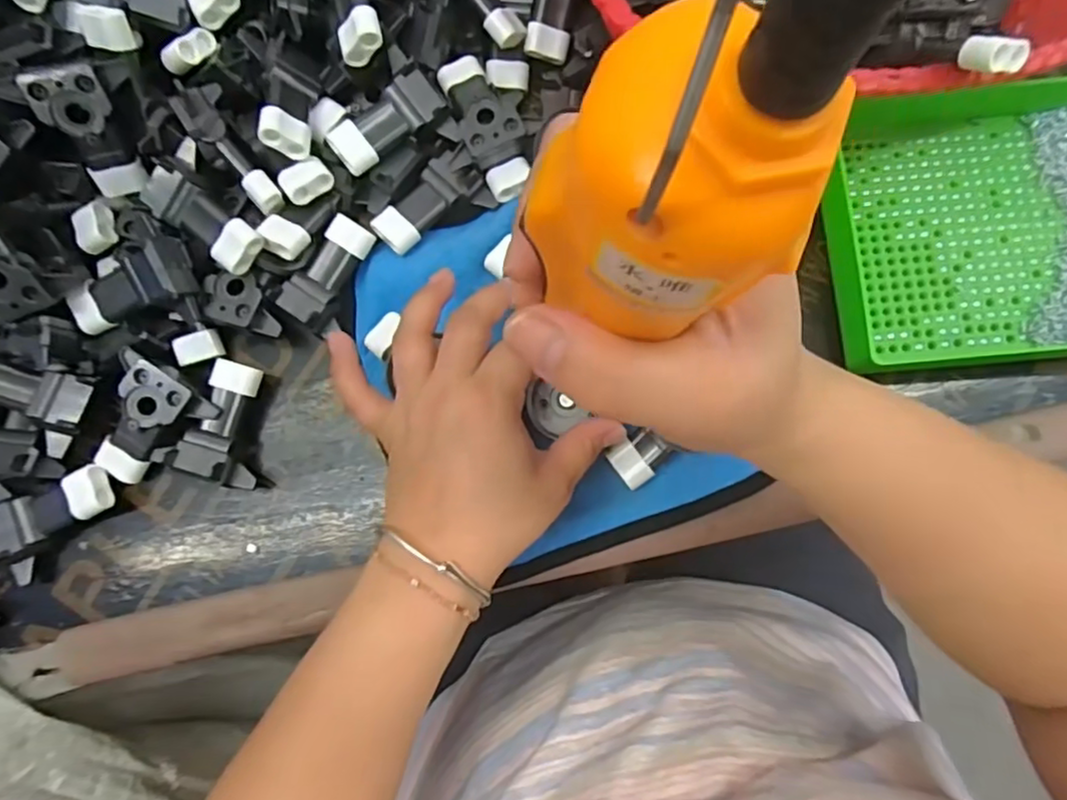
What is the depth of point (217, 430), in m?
0.326
